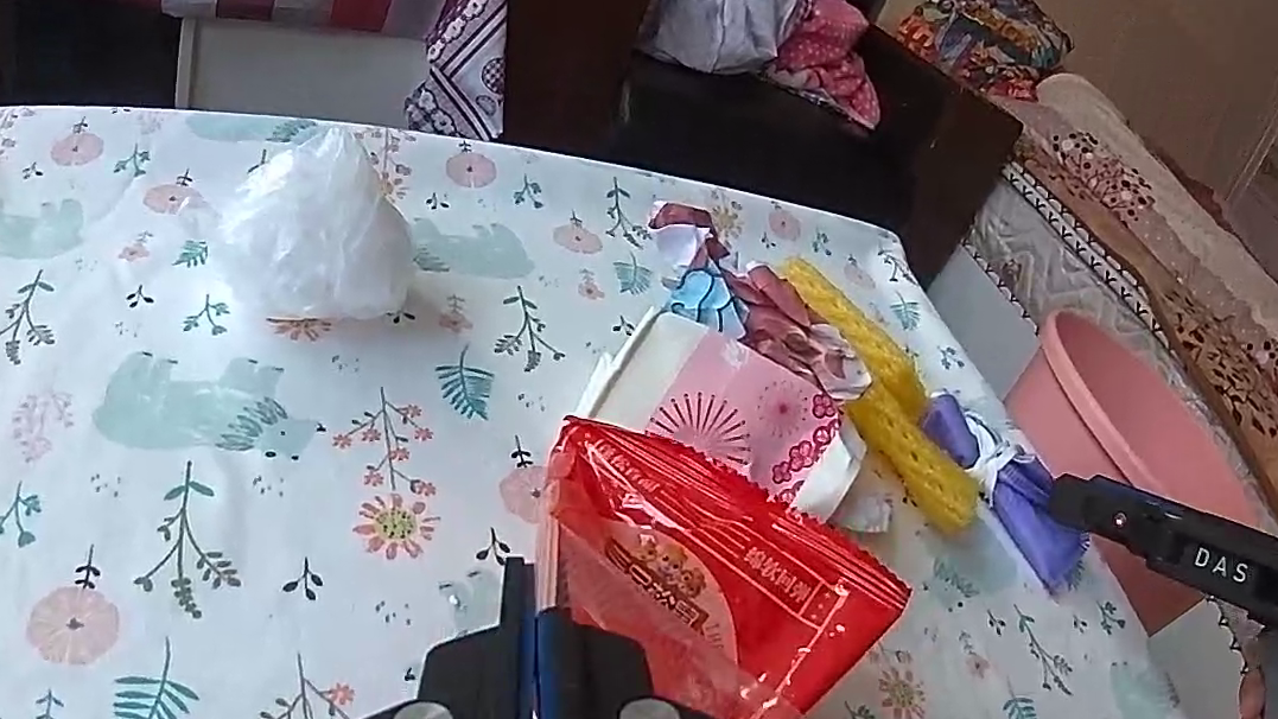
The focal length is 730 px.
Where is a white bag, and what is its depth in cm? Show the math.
Pixel: (313, 240)
Endpoints: (230, 293), (391, 202)
Apparent size = √((391 - 230)² + (293 - 202)²) = 185 px
Real size ≈ 5.7 cm
Distance = focal length × real size / apparent size = 730 × 5.7 / 185 = 22.5 cm
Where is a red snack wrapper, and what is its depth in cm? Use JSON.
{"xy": [749, 604], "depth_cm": 15.7}
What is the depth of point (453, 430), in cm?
22.3
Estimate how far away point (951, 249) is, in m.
1.206
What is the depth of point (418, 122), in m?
0.931
